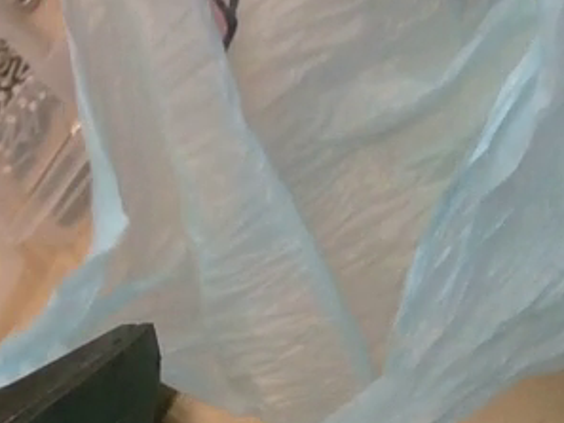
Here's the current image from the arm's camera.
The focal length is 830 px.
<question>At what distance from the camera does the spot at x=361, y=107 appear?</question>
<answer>Roughly 8.6 in.</answer>
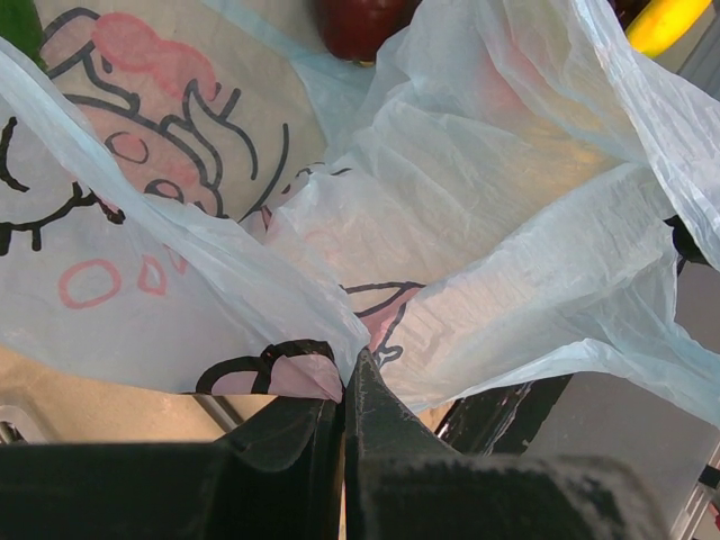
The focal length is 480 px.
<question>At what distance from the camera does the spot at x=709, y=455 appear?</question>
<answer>Roughly 28.1 in.</answer>
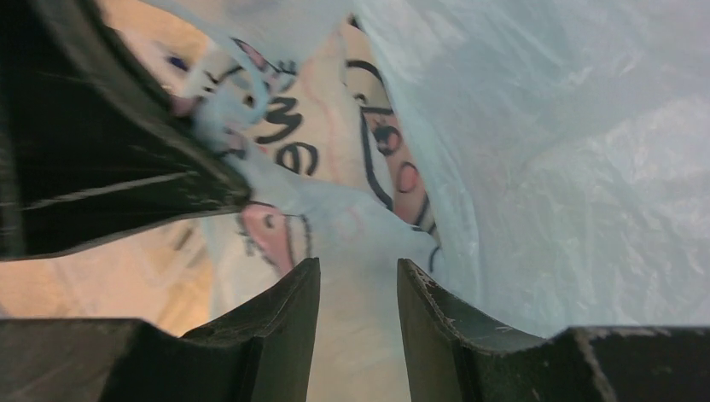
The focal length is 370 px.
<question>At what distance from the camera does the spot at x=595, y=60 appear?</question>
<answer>Roughly 8.2 in.</answer>
